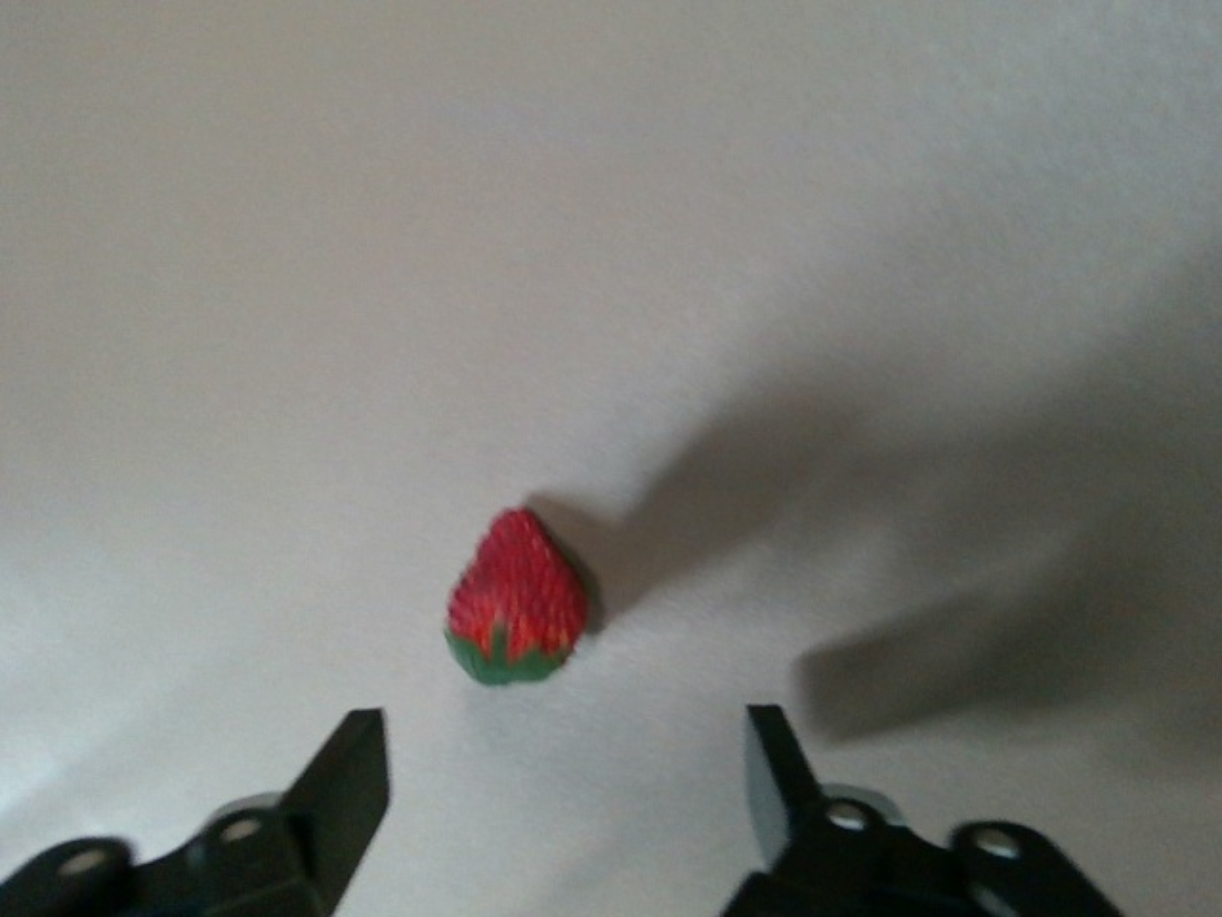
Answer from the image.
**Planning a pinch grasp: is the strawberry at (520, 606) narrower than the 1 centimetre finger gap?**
no

